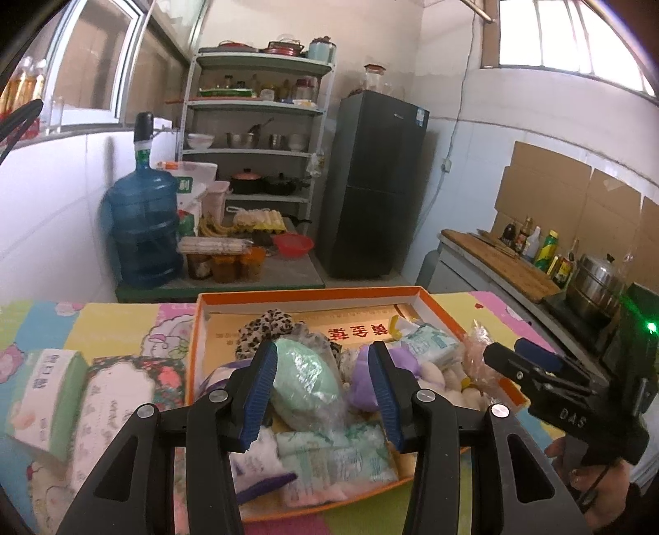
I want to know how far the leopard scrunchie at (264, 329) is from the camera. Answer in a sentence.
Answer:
From where the picture was taken, the leopard scrunchie at (264, 329) is about 0.238 m away.
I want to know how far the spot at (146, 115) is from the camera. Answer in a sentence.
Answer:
From where the picture was taken, the spot at (146, 115) is about 0.522 m away.
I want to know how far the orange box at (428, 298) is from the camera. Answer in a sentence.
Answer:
From where the picture was taken, the orange box at (428, 298) is about 0.337 m away.
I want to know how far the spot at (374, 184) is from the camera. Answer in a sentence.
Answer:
From where the picture was taken, the spot at (374, 184) is about 1.724 m away.
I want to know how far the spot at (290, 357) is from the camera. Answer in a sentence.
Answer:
From where the picture was taken, the spot at (290, 357) is about 0.171 m away.
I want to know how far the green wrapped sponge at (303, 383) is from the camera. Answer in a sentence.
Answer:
From where the picture was taken, the green wrapped sponge at (303, 383) is about 0.158 m away.
